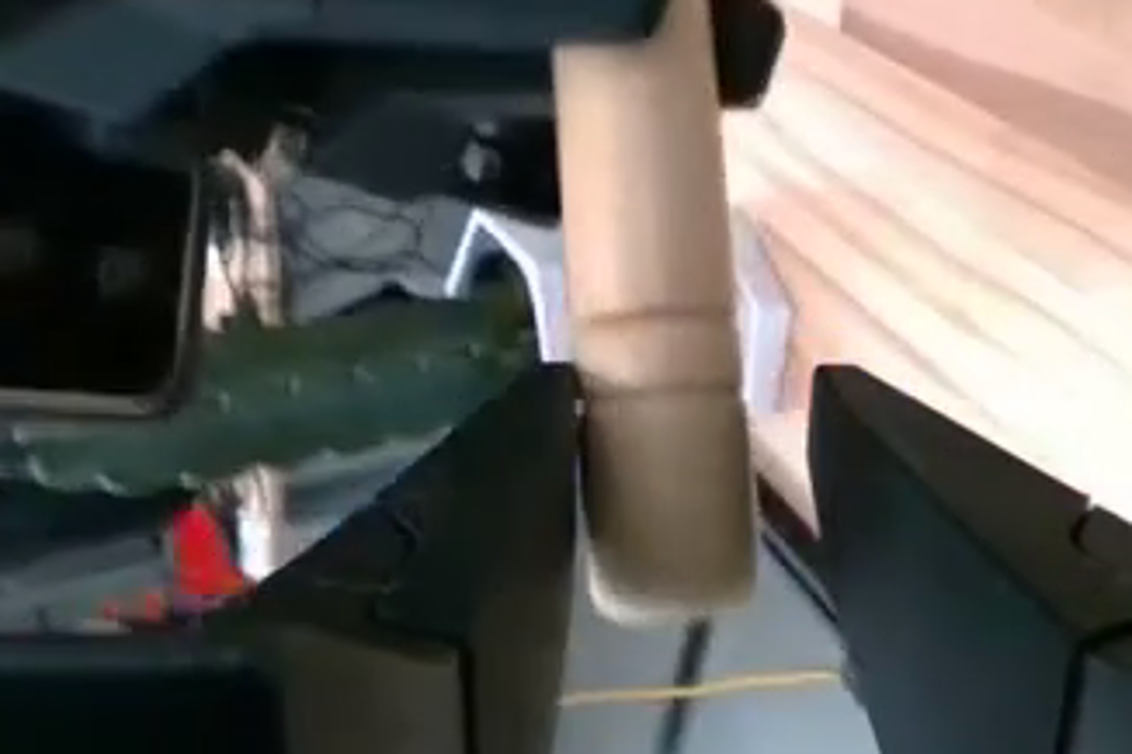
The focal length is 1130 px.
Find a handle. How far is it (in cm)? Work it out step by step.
Pixel: (633, 92)
Edge pixels: (559, 155), (719, 142)
Span in the image = √((719 - 559)² + (155 - 142)²) = 161 px
Actual span ≈ 1.6 cm
Depth = focal length × actual span / span in the image = 1130 × 1.6 / 161 = 11.2 cm
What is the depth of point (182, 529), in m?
2.670
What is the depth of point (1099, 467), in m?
0.426
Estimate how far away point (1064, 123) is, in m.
0.421
